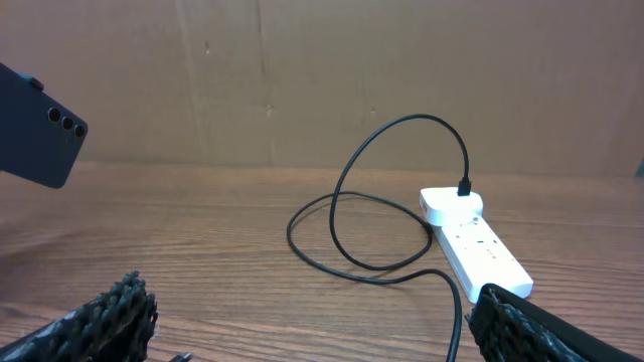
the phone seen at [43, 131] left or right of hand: Left.
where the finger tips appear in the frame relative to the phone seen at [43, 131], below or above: Below.
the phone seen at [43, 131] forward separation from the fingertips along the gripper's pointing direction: 21.1 centimetres.
